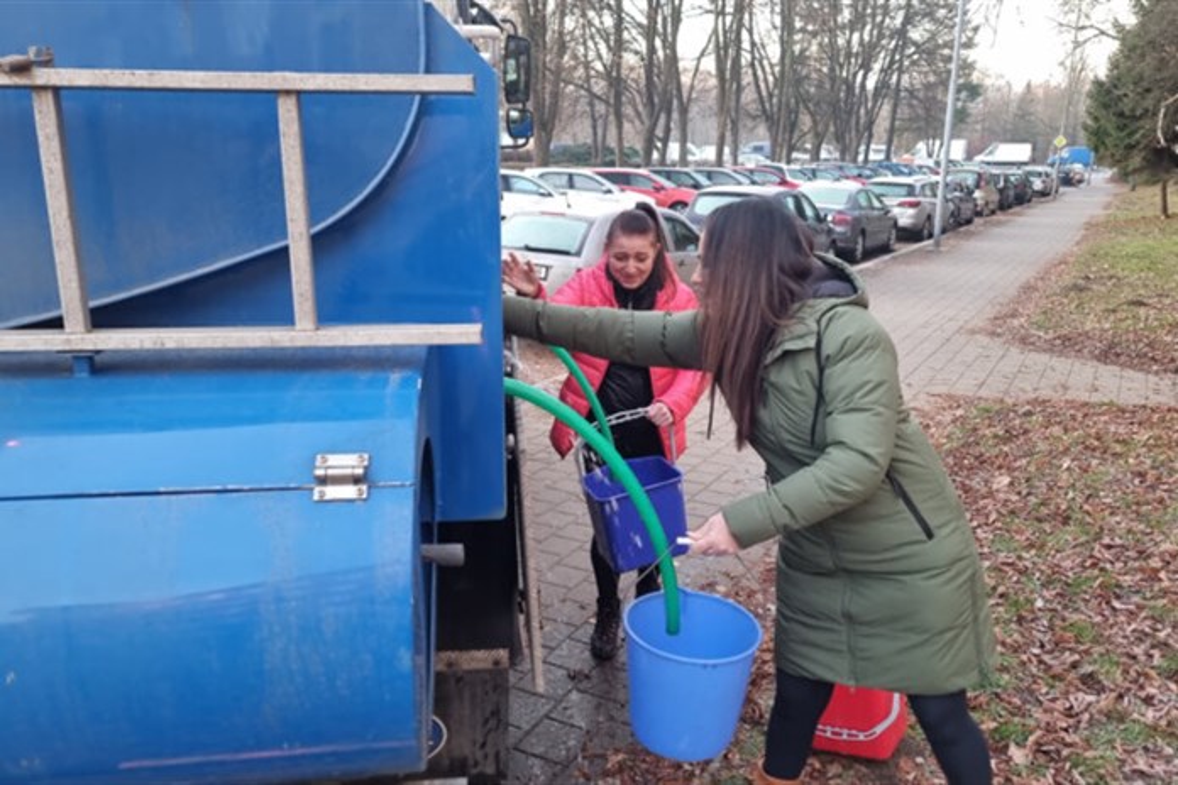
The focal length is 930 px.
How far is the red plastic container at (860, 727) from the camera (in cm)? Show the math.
Edges: (822, 715), (906, 730)
True size: about 27.6 cm
Apparent size = sqrt((906 - 822)^2 + (730 - 715)^2) = 85 px
Distance = focal length * true size / apparent size = 930 * 27.6 / 85 = 302.0 cm
